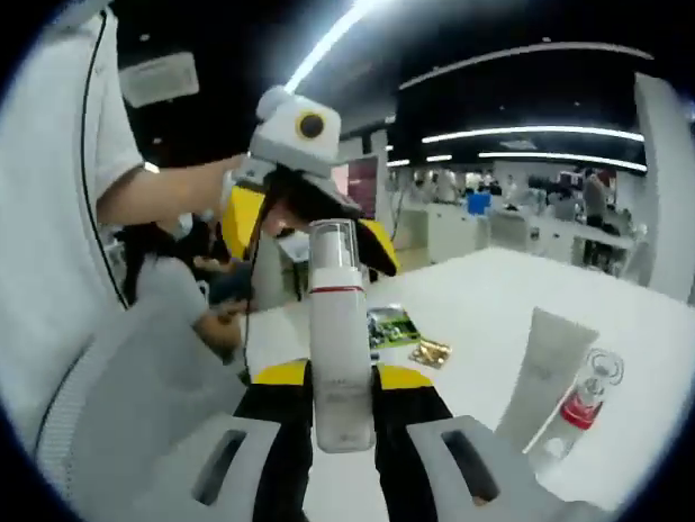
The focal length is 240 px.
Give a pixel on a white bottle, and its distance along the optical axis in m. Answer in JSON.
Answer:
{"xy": [340, 348], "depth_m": 0.098}

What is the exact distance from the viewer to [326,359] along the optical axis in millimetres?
97

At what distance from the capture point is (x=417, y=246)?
11.668 feet

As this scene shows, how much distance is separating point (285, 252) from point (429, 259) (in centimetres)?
285.3

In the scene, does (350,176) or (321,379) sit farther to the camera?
(350,176)

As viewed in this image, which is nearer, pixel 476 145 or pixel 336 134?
pixel 336 134

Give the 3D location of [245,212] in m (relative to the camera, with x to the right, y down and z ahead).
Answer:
(-0.053, -0.025, 0.114)

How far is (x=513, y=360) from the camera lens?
1.035 ft

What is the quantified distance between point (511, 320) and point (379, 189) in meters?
0.485

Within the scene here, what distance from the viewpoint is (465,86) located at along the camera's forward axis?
2.455 metres

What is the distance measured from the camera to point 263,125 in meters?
0.168

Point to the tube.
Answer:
[540,370]

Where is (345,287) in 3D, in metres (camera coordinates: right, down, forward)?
(-0.001, 0.012, 0.105)

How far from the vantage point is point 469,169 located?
14.746 ft

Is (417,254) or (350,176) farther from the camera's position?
(417,254)

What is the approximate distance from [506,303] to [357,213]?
540 mm

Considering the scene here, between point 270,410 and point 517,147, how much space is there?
574.5 cm

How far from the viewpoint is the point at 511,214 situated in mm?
1628

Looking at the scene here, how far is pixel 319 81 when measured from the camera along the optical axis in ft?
2.289
